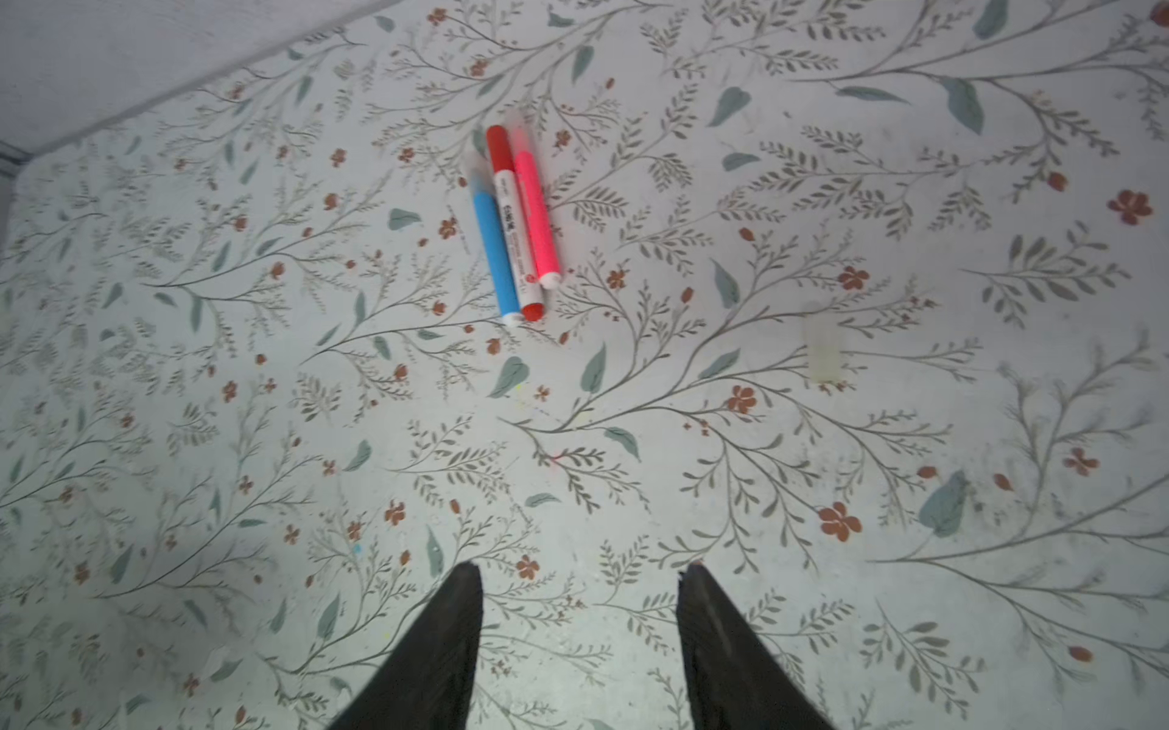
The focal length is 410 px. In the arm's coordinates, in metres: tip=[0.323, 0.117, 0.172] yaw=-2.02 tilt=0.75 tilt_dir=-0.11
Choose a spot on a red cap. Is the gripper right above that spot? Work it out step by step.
Red cap: pixel (501, 149)
Where the gripper would land: (656, 507)
Offset right in the picture ~ -0.099 m
Offset up in the picture ~ 0.234 m
Picture right, in the arm's axes = (cos(yaw), sin(yaw)) = (cos(-2.02), sin(-2.02)) = (-0.434, -0.901)
Picture up, in the arm's axes = (-sin(yaw), cos(yaw)) = (0.901, -0.434)
Move = offset right * picture right + offset up * picture up = -0.099 * (-0.434, -0.901) + 0.234 * (0.901, -0.434) = (0.254, -0.012) m
New position = tip + move = (0.323, 0.117) + (0.254, -0.012) = (0.577, 0.105) m
Distance to move = sqrt(0.254**2 + (-0.012)**2) = 0.254 m
Lined up (within 0.02 m)? 0.254 >= 0.02, so no
